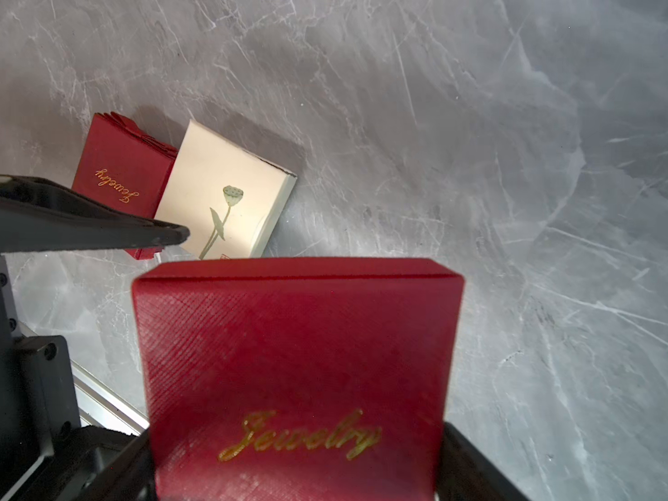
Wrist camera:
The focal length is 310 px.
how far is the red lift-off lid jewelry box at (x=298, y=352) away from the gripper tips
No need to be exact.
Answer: 4 cm.
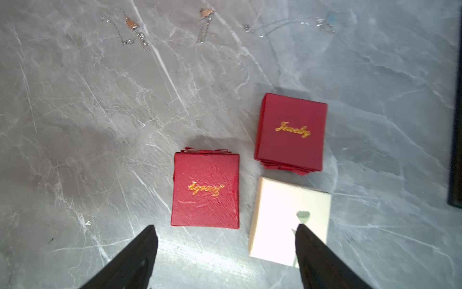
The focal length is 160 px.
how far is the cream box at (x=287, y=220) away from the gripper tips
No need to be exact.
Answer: 13 cm.
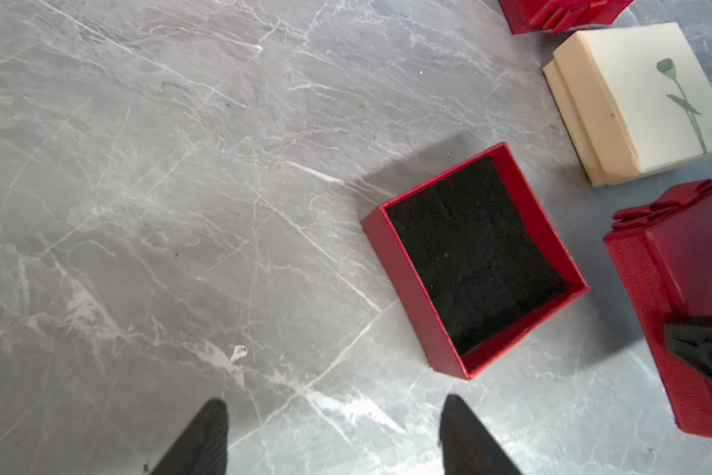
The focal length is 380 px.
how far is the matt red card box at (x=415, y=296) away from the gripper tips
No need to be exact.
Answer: 10 cm.
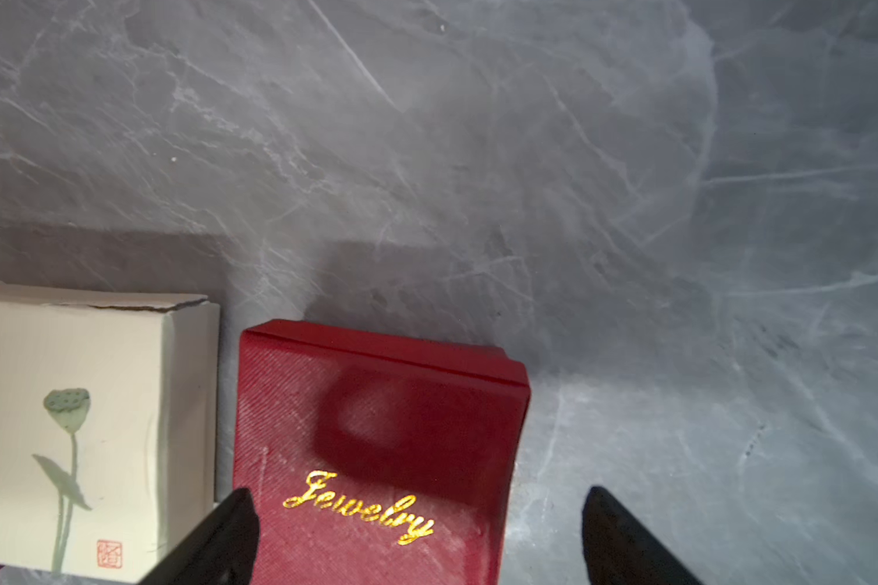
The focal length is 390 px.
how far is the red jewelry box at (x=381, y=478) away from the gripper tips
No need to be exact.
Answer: 2 cm.
